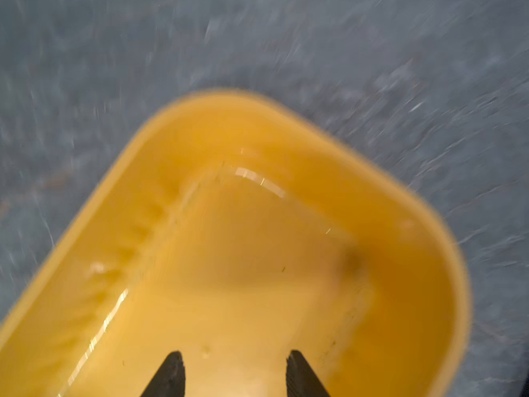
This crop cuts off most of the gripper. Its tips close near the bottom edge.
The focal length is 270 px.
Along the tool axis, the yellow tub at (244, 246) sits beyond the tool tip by 4 in.
